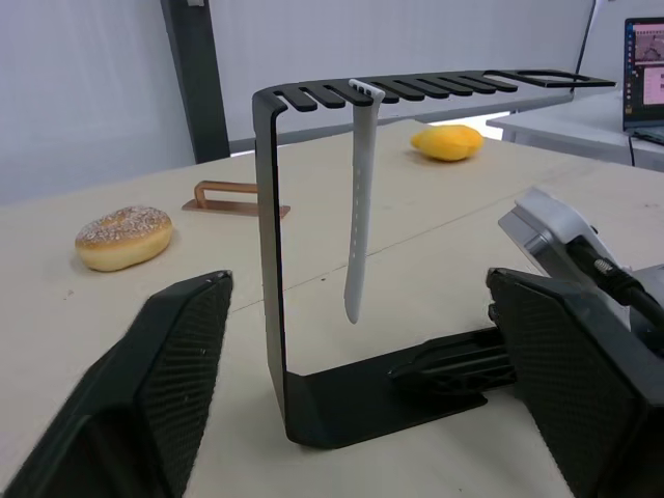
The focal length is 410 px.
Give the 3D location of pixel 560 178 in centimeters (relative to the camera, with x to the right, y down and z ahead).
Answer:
(31.9, -9.7, 56.6)

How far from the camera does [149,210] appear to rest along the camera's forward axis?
0.41 metres

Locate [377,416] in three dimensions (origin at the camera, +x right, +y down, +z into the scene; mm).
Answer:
(25, 91, 221)

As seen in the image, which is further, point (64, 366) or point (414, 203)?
point (414, 203)

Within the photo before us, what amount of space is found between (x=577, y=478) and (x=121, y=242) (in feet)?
1.25

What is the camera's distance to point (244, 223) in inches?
18.05

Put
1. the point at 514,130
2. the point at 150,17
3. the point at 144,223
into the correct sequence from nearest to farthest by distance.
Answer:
1. the point at 144,223
2. the point at 150,17
3. the point at 514,130

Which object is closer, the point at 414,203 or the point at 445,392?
the point at 445,392

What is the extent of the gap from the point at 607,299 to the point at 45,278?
424 mm

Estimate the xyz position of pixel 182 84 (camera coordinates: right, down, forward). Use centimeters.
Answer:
(-28.5, -31.3, 77.8)

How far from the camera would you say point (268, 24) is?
2.816ft

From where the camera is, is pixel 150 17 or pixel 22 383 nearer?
pixel 22 383

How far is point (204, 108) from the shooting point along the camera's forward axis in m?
0.81

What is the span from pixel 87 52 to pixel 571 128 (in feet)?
3.45

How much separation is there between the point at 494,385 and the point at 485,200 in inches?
12.58

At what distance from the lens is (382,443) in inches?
8.31

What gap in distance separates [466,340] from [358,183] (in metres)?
0.13

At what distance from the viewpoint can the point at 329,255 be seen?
387 millimetres

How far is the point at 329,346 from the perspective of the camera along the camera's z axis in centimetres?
27.7

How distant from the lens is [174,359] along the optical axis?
67mm

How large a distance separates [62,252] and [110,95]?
44.3 cm

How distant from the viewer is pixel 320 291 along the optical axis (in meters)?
0.34

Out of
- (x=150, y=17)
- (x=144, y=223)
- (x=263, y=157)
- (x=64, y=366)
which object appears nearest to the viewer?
(x=263, y=157)
